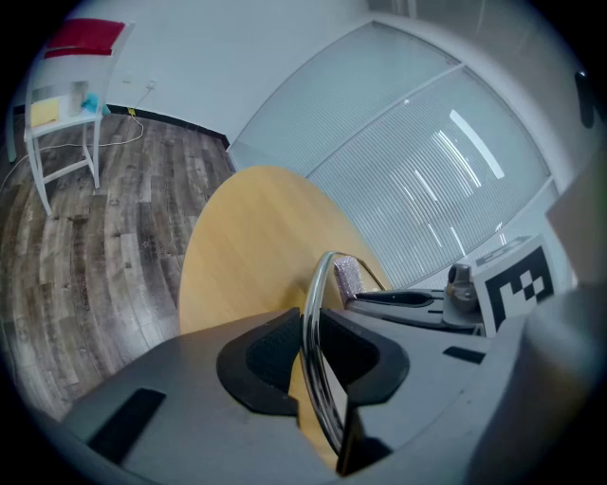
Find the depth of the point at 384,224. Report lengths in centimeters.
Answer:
Somewhere near 85.3 cm.
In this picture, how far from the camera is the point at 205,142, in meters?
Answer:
Estimated at 1.236 m.
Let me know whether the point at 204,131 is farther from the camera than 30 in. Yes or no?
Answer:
Yes
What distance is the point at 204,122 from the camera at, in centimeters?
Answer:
About 112.8 cm from the camera.
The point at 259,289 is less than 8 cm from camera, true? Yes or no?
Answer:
No
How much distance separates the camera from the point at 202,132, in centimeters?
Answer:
Close to 123.1 cm.
